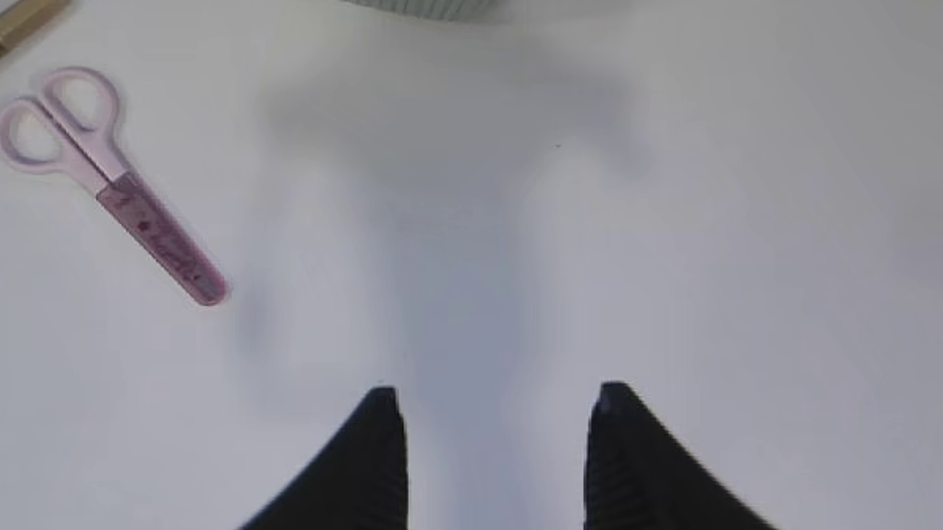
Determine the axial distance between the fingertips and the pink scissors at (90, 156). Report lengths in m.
Approx. 0.236m.
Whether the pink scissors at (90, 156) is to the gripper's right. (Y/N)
N
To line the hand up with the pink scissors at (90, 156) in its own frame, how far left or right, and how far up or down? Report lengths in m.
Left by 0.174m, down by 0.035m.
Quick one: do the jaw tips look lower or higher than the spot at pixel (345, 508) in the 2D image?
Higher.
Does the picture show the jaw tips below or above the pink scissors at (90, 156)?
Below.
